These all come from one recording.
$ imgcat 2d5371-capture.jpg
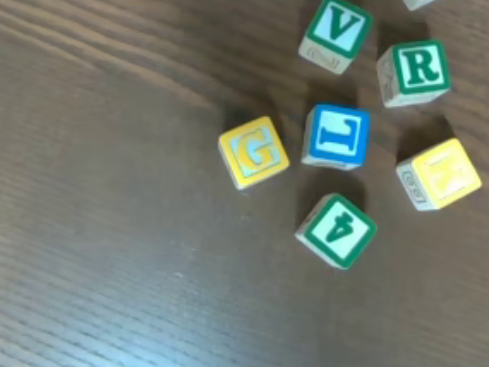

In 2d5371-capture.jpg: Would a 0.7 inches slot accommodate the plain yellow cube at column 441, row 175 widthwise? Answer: Nope
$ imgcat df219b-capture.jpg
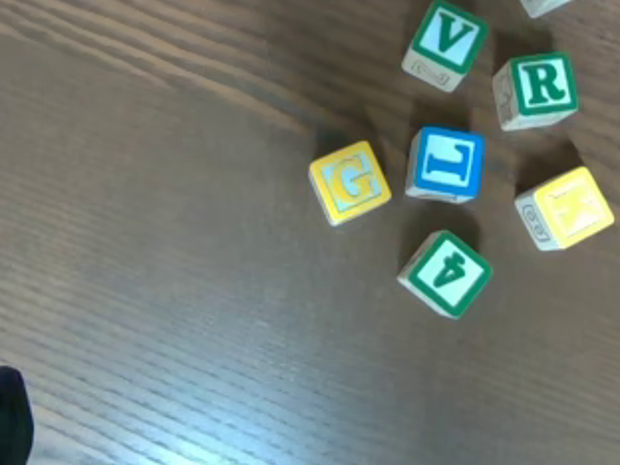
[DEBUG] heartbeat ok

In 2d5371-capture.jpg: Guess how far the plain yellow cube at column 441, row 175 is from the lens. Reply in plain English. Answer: Maybe 12 inches.
